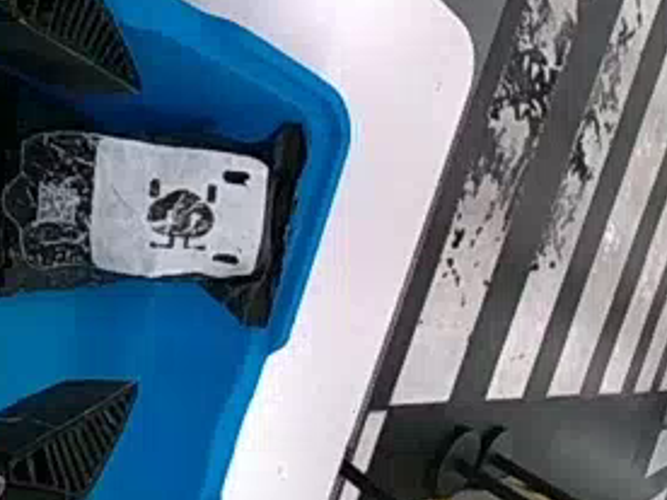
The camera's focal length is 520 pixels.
1. What's the straight distance from the packet at (182, 208) over to the surface at (305, 484)?
Roughly 27.4 centimeters.
2. Tell me the distance from the camera to the surface at (247, 61).
It's roughly 19.6 centimeters from the lens.
3. Estimate depth: the packet at (182, 208).
Maybe 20.3 centimeters.
